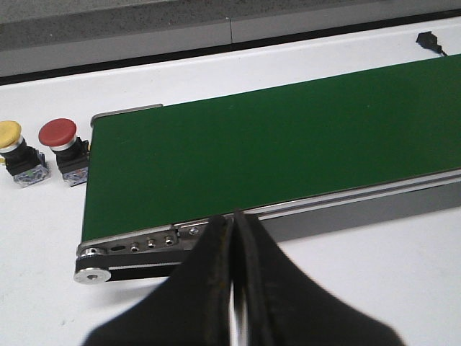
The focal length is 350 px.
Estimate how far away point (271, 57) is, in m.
0.551
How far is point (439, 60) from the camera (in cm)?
40.8
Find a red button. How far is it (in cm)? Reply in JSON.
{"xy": [56, 132], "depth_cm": 37.1}
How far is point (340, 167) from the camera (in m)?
0.322
